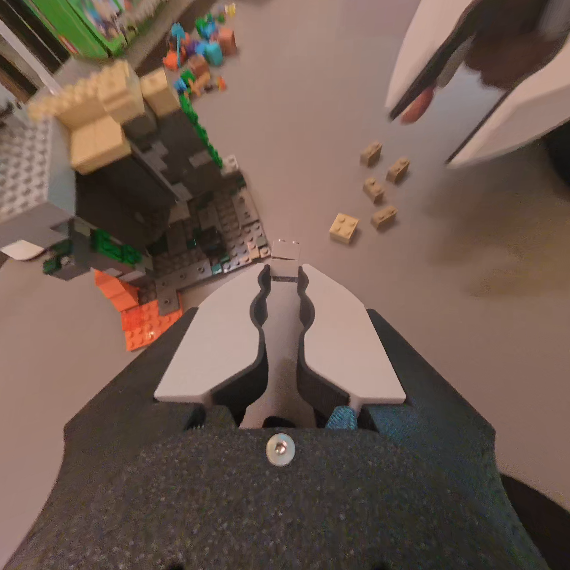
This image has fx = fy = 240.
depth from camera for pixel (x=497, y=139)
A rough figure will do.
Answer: 0.08 meters
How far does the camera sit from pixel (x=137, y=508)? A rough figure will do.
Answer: 0.04 meters
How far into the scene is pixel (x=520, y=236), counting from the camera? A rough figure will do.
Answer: 0.16 meters
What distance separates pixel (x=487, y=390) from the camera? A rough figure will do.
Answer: 0.14 meters
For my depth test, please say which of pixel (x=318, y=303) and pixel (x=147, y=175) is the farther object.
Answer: Pixel (x=147, y=175)
